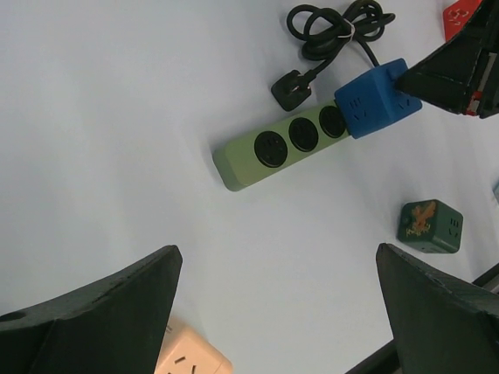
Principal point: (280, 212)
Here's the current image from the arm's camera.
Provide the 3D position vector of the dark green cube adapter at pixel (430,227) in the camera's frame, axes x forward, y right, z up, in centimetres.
(42.0, 18.5, -1.9)
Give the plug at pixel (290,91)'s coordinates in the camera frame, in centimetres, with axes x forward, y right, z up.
(36.8, 1.0, 13.1)
